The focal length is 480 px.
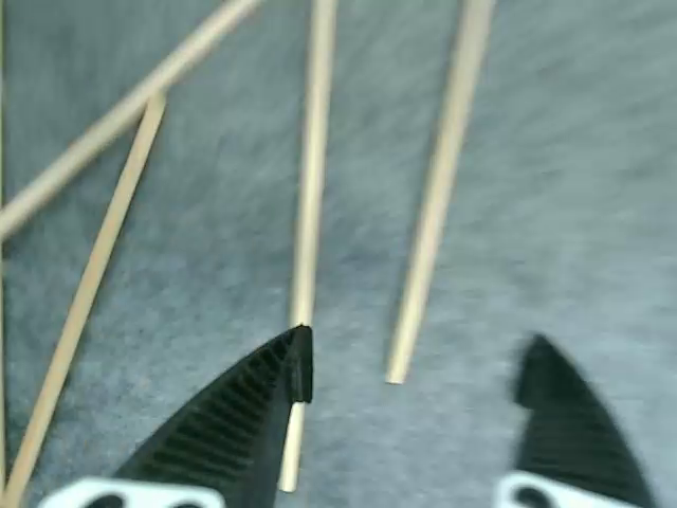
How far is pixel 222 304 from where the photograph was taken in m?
0.195

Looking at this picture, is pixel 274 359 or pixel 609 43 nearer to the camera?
pixel 274 359

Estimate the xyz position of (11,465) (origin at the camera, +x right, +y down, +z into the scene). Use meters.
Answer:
(-0.131, 0.080, 0.180)

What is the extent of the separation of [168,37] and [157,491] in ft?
0.675

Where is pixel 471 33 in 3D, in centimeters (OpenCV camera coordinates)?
(5.3, -10.1, 22.0)

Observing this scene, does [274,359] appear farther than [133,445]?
No

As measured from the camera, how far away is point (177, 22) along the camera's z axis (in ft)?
0.722

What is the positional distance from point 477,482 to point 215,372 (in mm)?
107

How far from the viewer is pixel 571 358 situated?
0.609 feet

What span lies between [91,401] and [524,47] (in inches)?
9.34

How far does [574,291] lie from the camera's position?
191 millimetres

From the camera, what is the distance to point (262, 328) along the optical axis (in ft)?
0.629

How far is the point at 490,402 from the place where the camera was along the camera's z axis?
18.2cm

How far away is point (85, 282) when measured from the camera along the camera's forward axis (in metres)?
0.193

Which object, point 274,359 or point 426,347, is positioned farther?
point 426,347

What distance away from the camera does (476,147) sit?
206 millimetres

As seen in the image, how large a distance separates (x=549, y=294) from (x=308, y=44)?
0.153 metres

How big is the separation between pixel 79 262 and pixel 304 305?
0.308ft

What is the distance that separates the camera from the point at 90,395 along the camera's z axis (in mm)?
187

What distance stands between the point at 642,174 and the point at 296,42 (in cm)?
16.2

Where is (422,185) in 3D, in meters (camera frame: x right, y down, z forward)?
(0.029, -0.029, 0.203)
